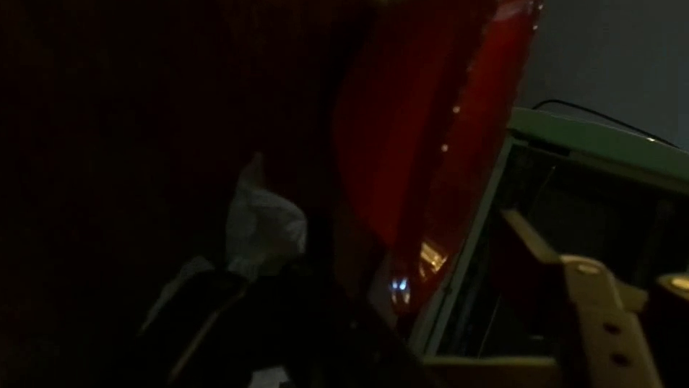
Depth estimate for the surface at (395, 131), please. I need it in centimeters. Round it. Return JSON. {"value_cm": 15}
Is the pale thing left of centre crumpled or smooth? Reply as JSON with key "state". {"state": "crumpled"}
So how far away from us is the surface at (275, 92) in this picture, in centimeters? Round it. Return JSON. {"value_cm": 14}
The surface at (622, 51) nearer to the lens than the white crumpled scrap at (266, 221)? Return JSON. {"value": false}
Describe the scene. The view is very dark, with a shiny red surface running down the middle and a pale, crumpled piece of material to its left. On the right is a green-framed object with a dark interior, with a thin dark cord above it against a grey background. Metal parts with holes, likely the gripper's, show at the lower right.
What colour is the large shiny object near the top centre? Red
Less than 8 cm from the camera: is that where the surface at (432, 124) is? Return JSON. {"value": false}
